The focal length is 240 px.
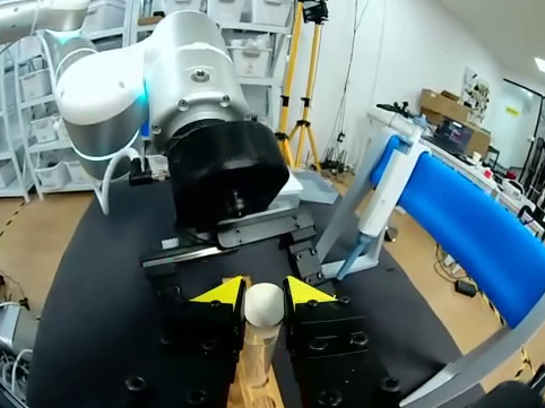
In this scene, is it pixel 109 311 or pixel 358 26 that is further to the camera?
pixel 358 26

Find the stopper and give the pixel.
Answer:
[264,303]

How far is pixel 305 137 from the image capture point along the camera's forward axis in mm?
2394

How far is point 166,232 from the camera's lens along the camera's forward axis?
0.462 meters

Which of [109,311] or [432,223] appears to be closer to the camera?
[432,223]

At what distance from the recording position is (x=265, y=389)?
0.576ft

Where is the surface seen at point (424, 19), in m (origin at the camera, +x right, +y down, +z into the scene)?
(2.019, -2.352, 1.906)

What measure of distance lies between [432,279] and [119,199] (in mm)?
1864

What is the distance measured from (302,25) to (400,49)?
1.340 m

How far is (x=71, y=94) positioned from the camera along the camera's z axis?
0.469 feet

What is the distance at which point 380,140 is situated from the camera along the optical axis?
28.0cm

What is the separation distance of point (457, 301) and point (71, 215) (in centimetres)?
301.4

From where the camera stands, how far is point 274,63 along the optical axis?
1857 millimetres

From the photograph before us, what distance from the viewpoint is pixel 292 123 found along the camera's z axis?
7.572ft

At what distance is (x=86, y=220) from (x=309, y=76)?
1843mm

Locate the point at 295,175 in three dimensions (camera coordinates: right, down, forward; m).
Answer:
(0.067, -0.082, 0.685)

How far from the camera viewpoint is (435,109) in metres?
2.352
